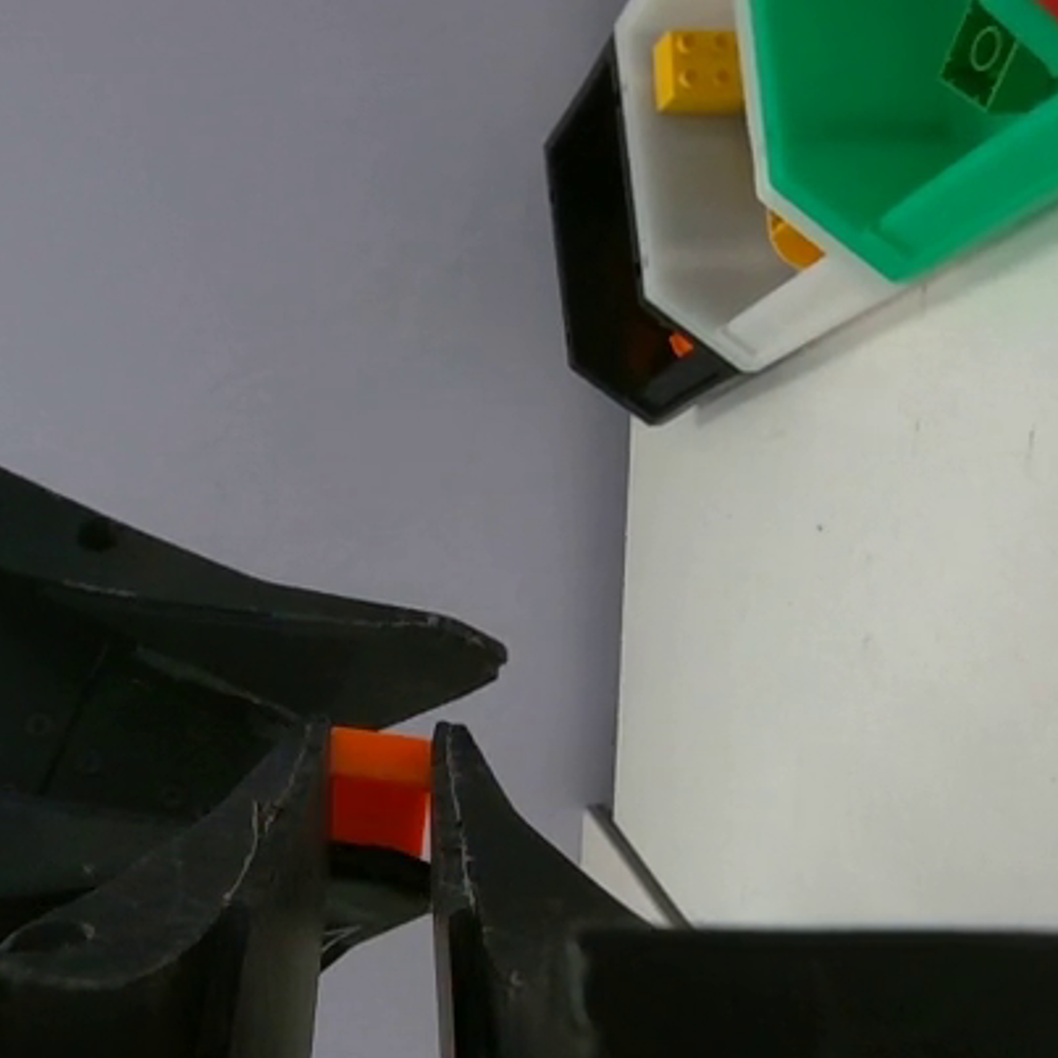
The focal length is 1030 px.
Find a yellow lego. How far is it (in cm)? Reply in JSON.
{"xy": [694, 69], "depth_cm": 48.3}
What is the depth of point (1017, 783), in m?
0.402
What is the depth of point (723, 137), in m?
0.508
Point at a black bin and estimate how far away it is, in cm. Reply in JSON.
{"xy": [599, 224], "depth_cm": 62.3}
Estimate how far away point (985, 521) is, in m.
0.405
